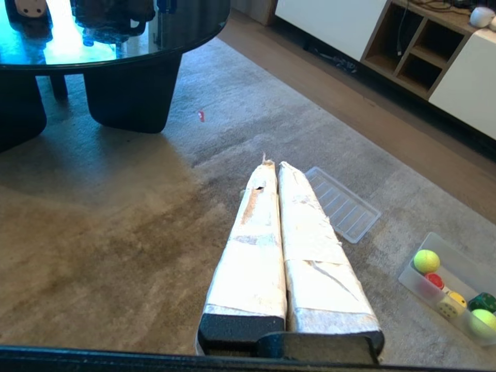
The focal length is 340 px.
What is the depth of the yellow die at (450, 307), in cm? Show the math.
Real span ~ 6.8 cm
Opposite edges: (443, 315), (462, 296)
Apparent span = sqrt((462 - 443)**2 + (315 - 296)**2) = 27 px
Depth = focal length * real span / apparent span = 340 * 6.8 / 27 = 85.6 cm
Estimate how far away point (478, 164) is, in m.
1.45
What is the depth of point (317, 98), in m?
1.56
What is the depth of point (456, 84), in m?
1.40
